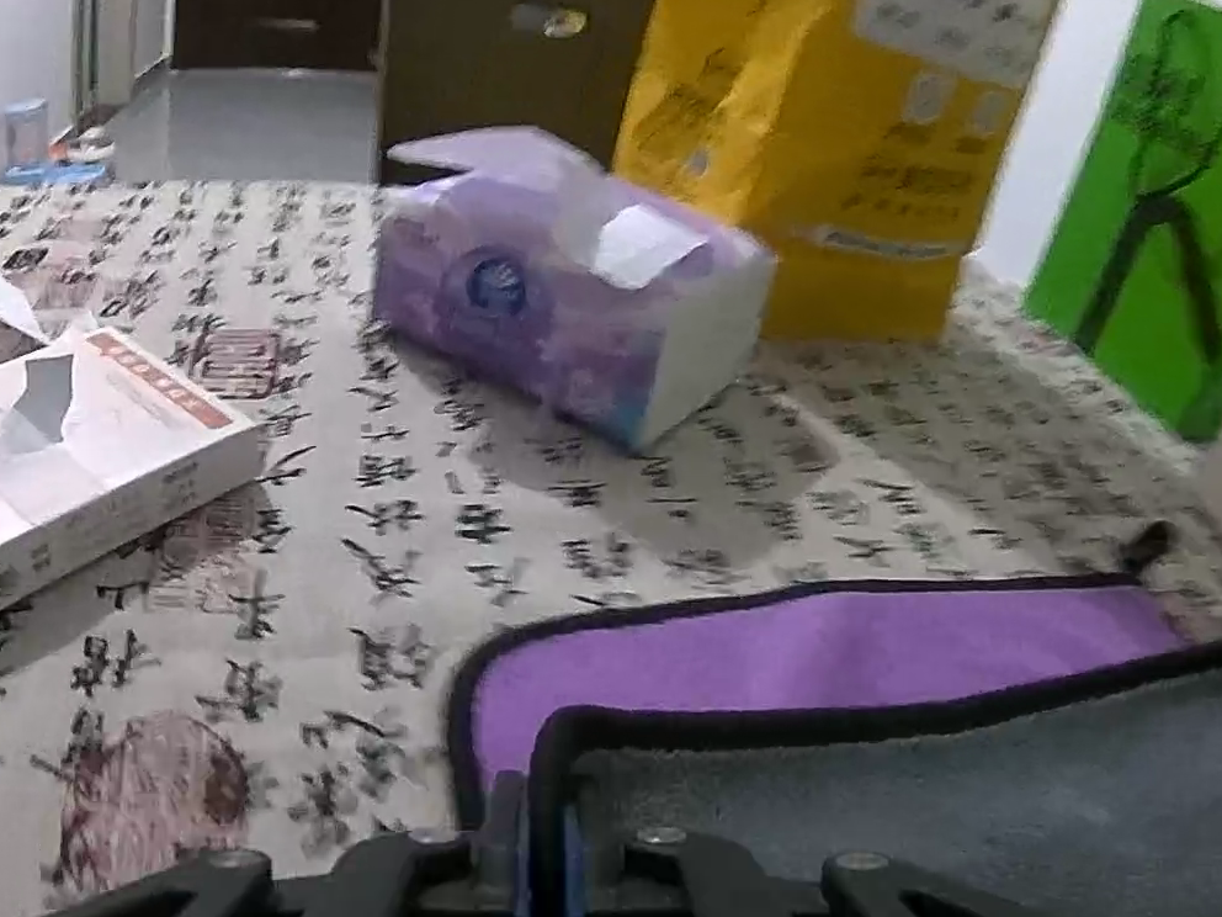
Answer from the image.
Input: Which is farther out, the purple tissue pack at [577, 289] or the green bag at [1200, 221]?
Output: the green bag
